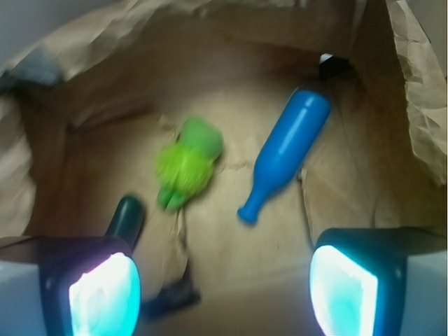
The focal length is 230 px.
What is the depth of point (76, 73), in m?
0.121
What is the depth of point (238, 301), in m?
0.184
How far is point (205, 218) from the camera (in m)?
0.198
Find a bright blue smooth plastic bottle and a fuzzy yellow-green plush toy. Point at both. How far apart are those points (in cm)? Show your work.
Bright blue smooth plastic bottle: at (285, 154), depth ≈ 17.5 cm
Fuzzy yellow-green plush toy: at (185, 165), depth ≈ 17.2 cm
Gap across the image ≈ 7.6 cm
Depth gap = 17.5 - 17.2 = 0.3 cm
Straight-line distance = √(gap across the image² + depth gap²) = √(7.6² + 0.3²) = 7.6 cm
